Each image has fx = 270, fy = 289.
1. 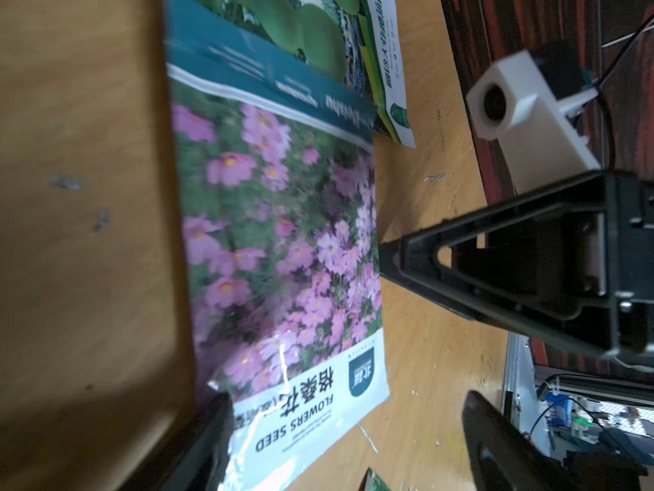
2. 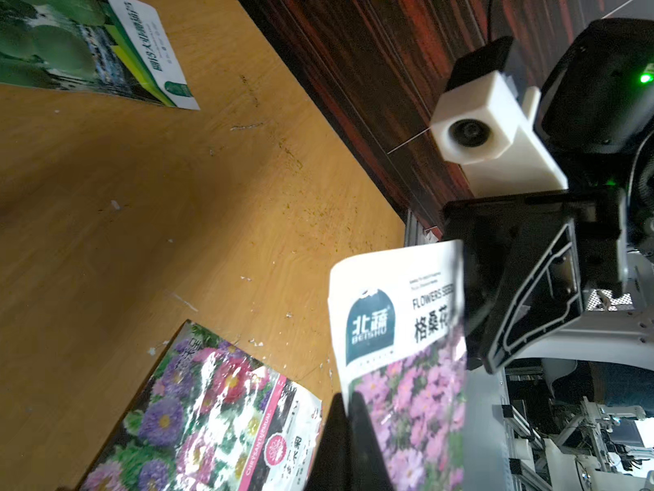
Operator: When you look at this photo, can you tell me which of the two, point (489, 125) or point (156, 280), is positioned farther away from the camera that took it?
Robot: Point (156, 280)
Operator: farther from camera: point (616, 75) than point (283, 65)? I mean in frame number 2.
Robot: No
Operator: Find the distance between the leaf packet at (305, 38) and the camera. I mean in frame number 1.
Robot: 13.6 cm
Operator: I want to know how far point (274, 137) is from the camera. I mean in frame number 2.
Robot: 39.7 cm
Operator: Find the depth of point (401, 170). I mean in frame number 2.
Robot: 59.8 cm
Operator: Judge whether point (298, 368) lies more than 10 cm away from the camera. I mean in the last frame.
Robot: Yes
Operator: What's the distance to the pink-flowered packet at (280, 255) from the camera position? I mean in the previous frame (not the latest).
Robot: 11.6 cm
